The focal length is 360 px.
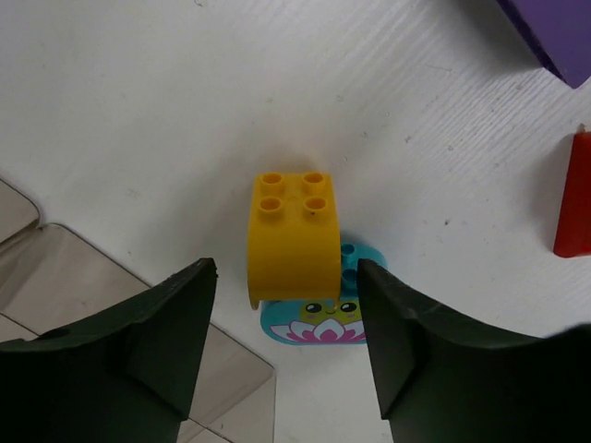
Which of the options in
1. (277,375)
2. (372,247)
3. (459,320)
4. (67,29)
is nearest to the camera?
(459,320)

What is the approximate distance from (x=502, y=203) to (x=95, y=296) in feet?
0.719

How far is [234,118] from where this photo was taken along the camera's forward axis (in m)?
0.159

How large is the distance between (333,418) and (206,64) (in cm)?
22.9

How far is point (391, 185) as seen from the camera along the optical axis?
6.81 inches

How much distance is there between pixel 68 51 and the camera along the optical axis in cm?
14.6

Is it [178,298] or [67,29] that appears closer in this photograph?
[178,298]

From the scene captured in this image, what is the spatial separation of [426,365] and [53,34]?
0.178 metres

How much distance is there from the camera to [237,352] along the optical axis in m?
0.207

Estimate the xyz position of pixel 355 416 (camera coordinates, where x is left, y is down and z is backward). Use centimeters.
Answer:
(-3.9, 12.9, -24.4)

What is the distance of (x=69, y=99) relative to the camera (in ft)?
0.507

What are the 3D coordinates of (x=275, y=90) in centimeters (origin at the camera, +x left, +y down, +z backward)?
(1.0, -5.8, -15.4)

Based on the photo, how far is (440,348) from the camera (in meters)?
0.064

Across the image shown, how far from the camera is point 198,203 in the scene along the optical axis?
17.6 centimetres

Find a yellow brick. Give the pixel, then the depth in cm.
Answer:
(295, 235), 12.6 cm

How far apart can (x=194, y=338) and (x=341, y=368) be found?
12.9cm

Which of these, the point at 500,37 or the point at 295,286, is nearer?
the point at 295,286

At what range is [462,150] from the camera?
166 mm

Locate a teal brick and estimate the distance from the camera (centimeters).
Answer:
(319, 325), 16.4 centimeters
